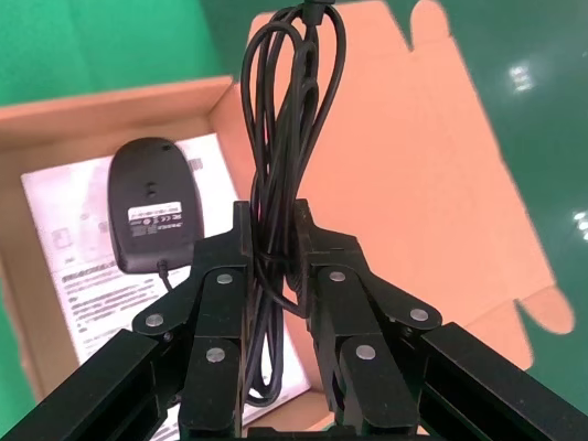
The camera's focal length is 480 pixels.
Pick the nearer of the surface at (222, 45) and the surface at (212, 329). Answer: The surface at (212, 329) is closest.
If I'm looking through this camera, how far away is the surface at (225, 122), in m? Answer: Estimated at 0.343 metres.
Which is the more distant of the surface at (131, 225) and the surface at (473, 415)? Answer: The surface at (131, 225) is the more distant one.
Give me the direct distance from the surface at (222, 45) to the surface at (473, 415). Report lengths in m. Answer: About 0.369 metres apart.
Depth estimate for the surface at (515, 12), please. Report lengths in m. Answer: That's 0.566 metres.
Is the separation between the surface at (506, 404) and the camera under 0.14 metres? (yes/no) Answer: Yes.
How much is the distance from the surface at (131, 225) to the surface at (515, 12), in m? Answer: Roughly 0.507 metres.
Measure the surface at (506, 404) to the surface at (225, 122), straight line. Report lengths in m. Answer: 0.290 metres
